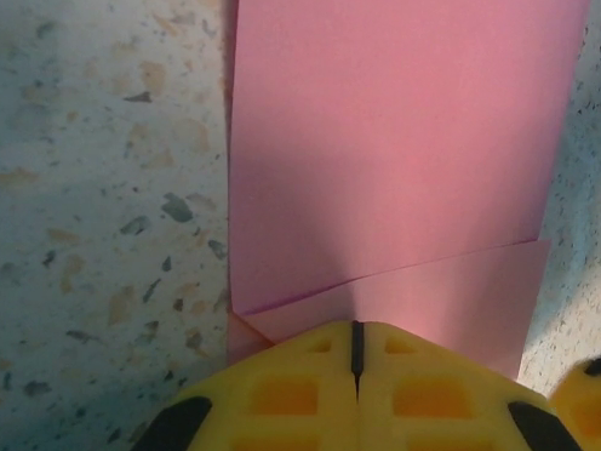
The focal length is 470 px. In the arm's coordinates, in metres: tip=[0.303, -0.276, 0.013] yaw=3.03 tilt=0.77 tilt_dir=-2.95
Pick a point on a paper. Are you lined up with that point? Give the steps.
Paper: at (410, 23)
Where the gripper would land if lowered vertically: (348, 340)
Gap right in the image ≈ 0.014 m
Gap up in the image ≈ 0.062 m
Image right, in the arm's axes = (cos(yaw), sin(yaw)) = (cos(3.03), sin(3.03)) = (-0.994, 0.111)
Image up, in the arm's axes = (-sin(yaw), cos(yaw)) = (-0.111, -0.994)
Move = gap right × image right + gap up × image up = 0.014 × (-0.994, 0.111) + 0.062 × (-0.111, -0.994) = (-0.021, -0.060) m
Goal = tip + move = (0.303, -0.276) + (-0.021, -0.060) = (0.282, -0.336) m
Distance to move = √((-0.021)² + (-0.060)²) = 0.064 m
Lined up (within 0.02 m)? 0.064 ≥ 0.02, so no
